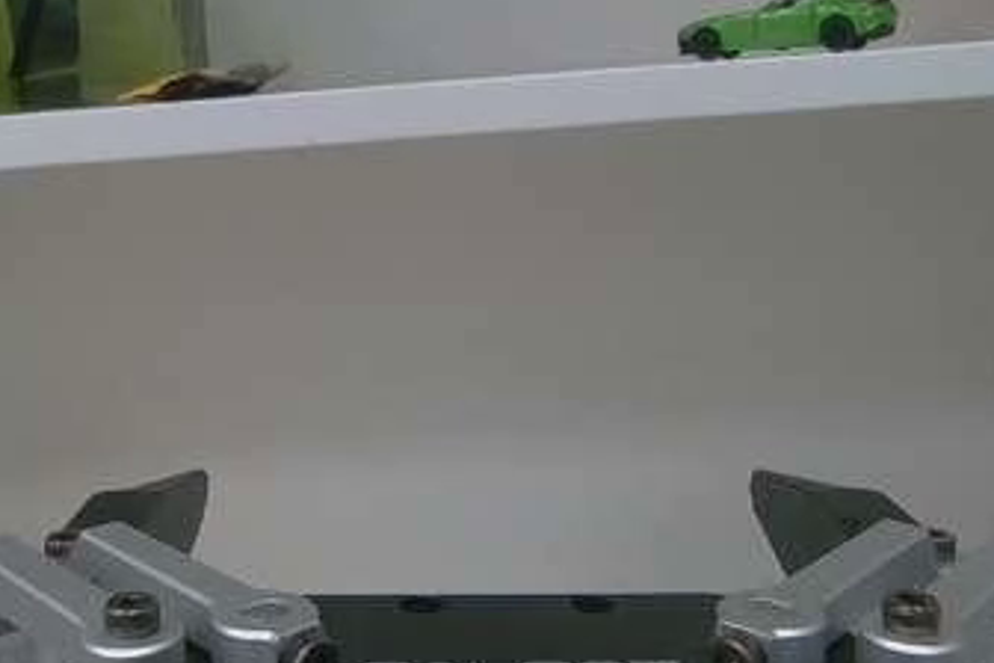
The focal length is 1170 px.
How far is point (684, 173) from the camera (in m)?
0.632
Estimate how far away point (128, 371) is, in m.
0.652
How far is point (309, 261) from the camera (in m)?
0.642
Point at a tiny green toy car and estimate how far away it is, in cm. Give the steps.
Location: (835, 19)
Endpoints: (686, 28), (898, 13)
Size in pixels = √((898 − 686)² + (28 − 13)²) = 213 px
Real size ≈ 7.8 cm
Depth = focal length × real size / size in pixels = 1170 × 7.8 / 213 = 42.8 cm
